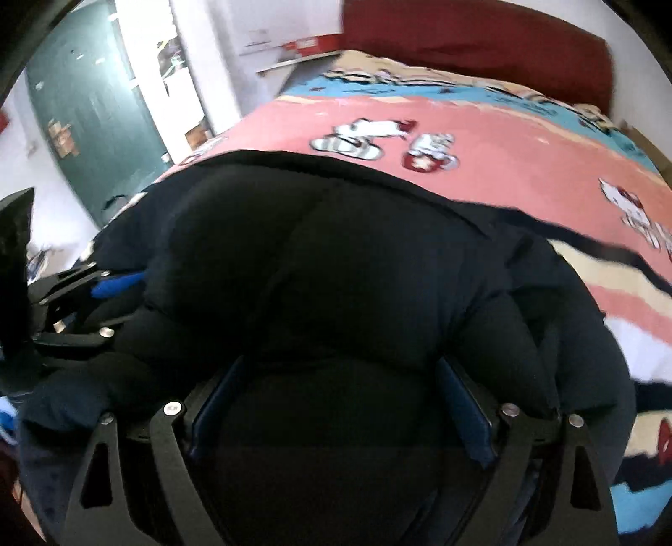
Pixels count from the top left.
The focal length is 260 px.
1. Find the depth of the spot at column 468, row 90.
Depth: 63.4 cm.
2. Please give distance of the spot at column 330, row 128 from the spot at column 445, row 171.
The distance is about 26.0 cm.
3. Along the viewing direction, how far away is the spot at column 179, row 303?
About 10.2 cm.
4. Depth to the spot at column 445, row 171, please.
Estimated at 32.2 cm.
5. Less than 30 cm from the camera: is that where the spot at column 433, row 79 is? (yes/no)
no
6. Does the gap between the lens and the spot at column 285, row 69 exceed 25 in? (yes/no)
yes
